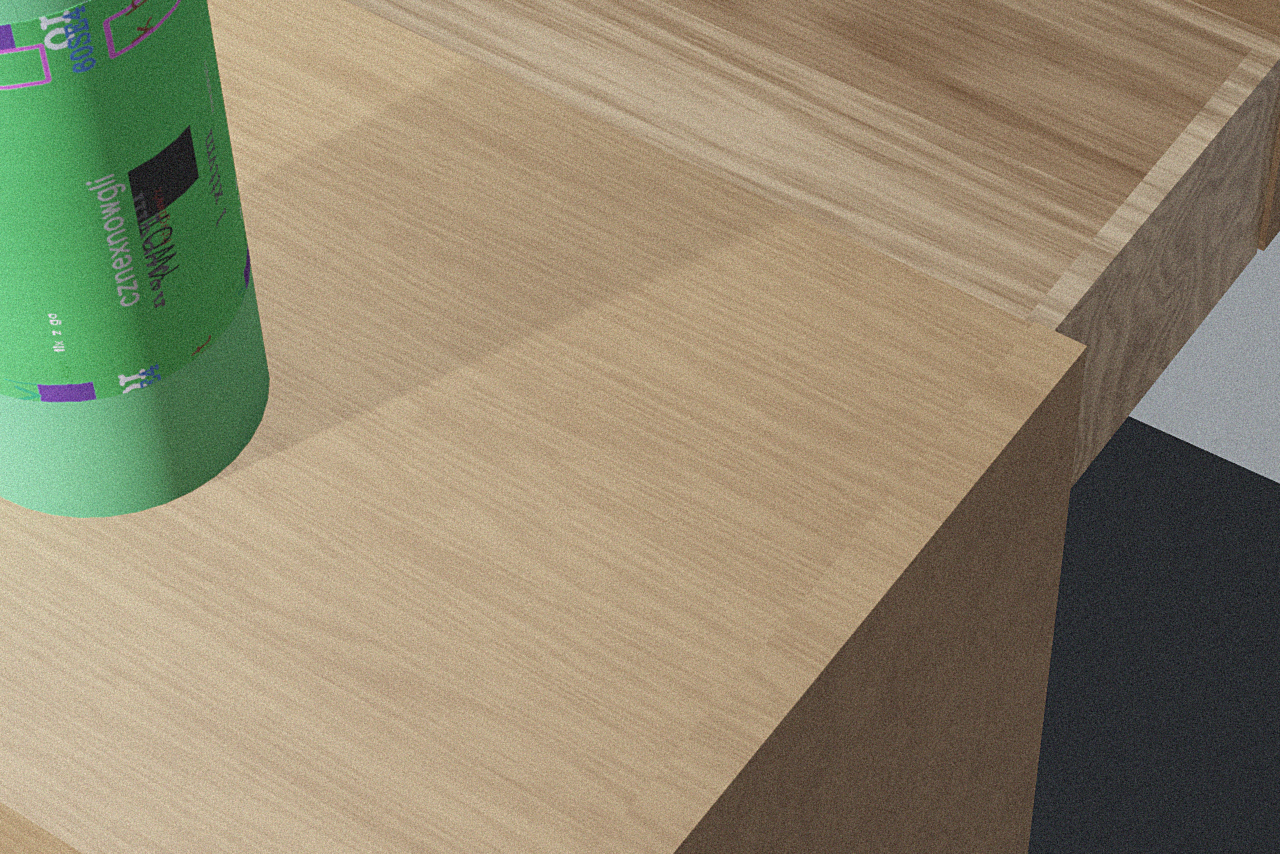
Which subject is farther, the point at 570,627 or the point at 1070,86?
the point at 1070,86

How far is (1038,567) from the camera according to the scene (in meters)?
0.81

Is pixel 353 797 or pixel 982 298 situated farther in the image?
pixel 982 298

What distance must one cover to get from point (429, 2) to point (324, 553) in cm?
33.6

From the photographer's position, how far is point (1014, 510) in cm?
77.4

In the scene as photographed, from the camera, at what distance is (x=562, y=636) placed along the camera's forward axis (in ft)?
2.34

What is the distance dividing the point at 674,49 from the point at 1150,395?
5.111ft

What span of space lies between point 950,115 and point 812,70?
1.95 inches

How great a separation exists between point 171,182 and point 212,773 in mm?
126

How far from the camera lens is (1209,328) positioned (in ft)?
8.40

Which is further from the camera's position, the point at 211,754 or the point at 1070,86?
the point at 1070,86

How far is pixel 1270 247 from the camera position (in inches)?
102.97

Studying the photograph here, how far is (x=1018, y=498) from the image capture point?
77.2cm

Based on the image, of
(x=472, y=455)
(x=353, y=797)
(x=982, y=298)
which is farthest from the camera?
(x=982, y=298)

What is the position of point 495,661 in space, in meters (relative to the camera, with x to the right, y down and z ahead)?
(-0.032, 0.051, 0.710)

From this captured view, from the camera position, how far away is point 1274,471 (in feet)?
8.07

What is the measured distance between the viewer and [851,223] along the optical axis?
95.6 centimetres

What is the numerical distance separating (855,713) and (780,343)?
0.303ft

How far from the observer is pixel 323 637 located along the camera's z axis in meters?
0.71

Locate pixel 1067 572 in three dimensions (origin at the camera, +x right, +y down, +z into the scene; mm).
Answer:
(177, 60, 1339)

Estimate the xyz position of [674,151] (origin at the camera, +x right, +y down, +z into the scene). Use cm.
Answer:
(1.0, -8.3, 97.8)

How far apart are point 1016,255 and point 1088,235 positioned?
23 mm

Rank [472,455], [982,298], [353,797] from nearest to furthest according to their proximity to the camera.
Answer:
[353,797] < [472,455] < [982,298]
